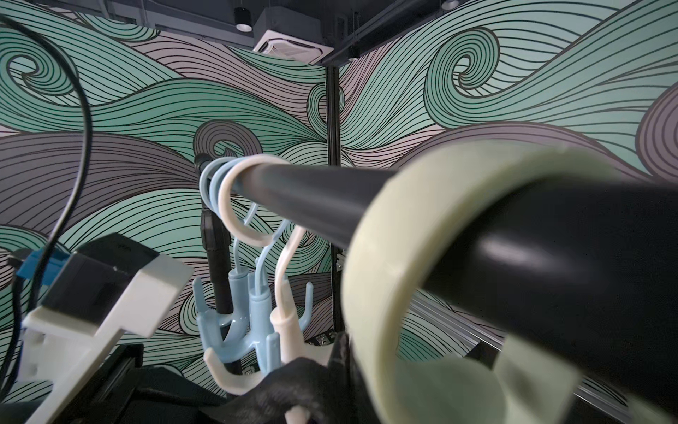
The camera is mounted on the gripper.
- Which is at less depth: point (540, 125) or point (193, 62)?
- Point (540, 125)
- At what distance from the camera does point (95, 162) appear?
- 45 centimetres
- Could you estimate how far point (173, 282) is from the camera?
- 13 centimetres
